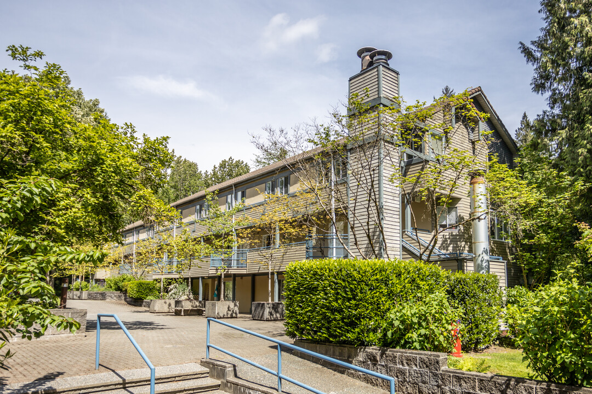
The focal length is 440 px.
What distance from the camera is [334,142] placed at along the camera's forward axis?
47.7 ft

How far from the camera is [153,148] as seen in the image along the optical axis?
55.8ft

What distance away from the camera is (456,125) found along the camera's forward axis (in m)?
21.9

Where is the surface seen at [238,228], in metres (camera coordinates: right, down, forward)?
(-3.83, 2.09, 28.83)

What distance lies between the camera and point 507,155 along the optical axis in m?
25.4

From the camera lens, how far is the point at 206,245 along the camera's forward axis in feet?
80.1

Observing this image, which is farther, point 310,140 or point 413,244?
point 413,244

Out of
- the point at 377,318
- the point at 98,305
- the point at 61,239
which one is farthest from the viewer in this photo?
the point at 98,305

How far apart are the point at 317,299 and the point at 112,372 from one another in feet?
14.6

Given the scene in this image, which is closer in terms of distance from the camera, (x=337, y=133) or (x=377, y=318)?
(x=377, y=318)

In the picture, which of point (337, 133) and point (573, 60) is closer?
point (337, 133)

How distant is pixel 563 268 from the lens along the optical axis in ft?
59.8

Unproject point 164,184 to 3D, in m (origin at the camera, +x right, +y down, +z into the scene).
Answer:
(-5.65, -0.53, 18.69)

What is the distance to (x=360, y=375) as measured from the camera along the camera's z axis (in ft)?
29.0

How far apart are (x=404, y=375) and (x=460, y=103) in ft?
29.6

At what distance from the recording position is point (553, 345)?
5.79m

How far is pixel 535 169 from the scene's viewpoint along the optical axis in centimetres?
2320

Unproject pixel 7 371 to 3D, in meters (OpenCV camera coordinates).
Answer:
(-5.55, 3.36, 8.39)

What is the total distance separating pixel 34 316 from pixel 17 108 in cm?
994

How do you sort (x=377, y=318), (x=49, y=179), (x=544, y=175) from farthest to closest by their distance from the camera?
(x=544, y=175) → (x=377, y=318) → (x=49, y=179)

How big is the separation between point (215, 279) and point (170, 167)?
67.5ft

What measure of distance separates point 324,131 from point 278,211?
9.59 metres

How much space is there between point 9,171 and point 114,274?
45534 millimetres
